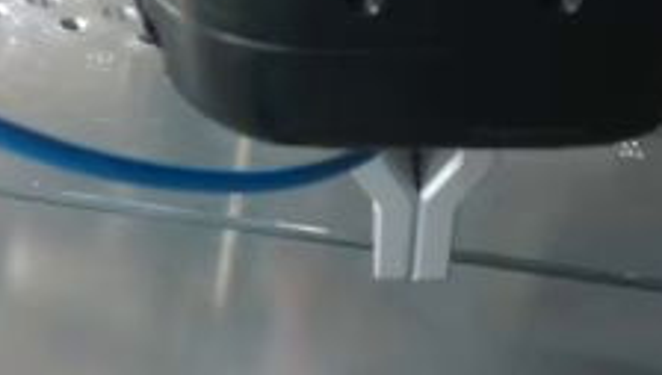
Operator: What's the depth to the spot at pixel <465, 219> in cm? Format: JSON
Robot: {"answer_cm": 20.2}
Operator: From the camera's point of view, is the spot at pixel <613, 308> or the spot at pixel <152, 90> farther away? Format: JSON
Robot: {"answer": "spot at pixel <152, 90>"}
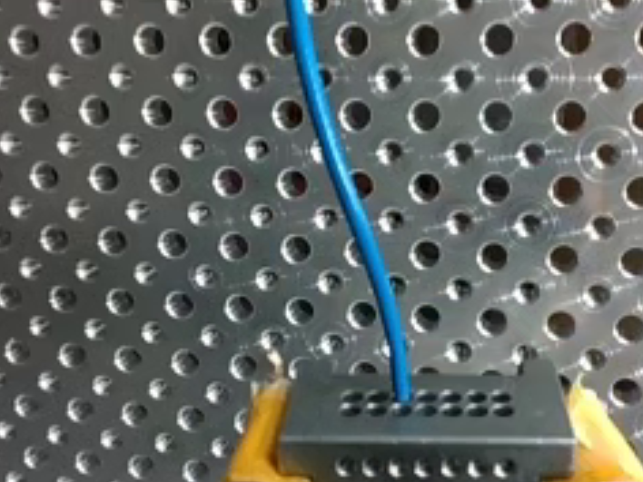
Operator: What's the depth to the spot at pixel <385, 404> in cm? Format: JSON
Robot: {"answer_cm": 11.5}
Operator: From the camera's point of view, is the spot at pixel <194, 295> or the spot at pixel <418, 36> farther away? Format: JSON
Robot: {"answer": "spot at pixel <194, 295>"}
